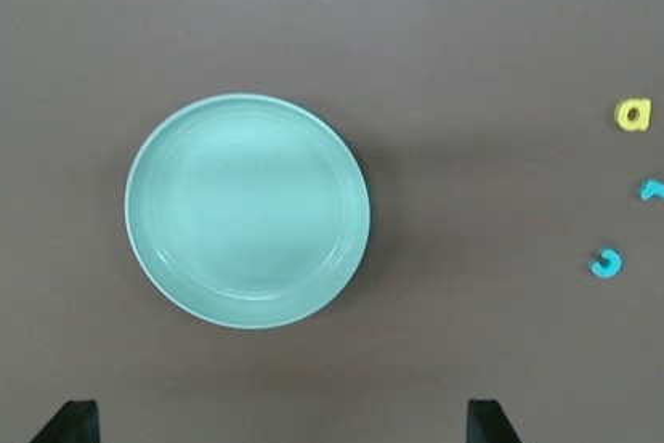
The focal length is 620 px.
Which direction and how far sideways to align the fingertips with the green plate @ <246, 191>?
5.5 cm left
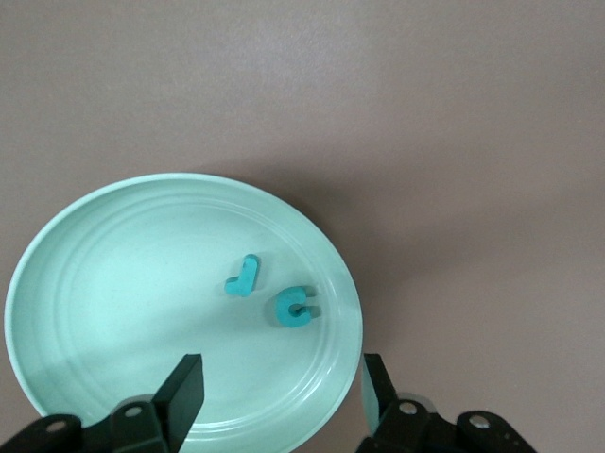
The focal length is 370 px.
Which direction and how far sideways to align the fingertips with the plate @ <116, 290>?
10.3 cm left
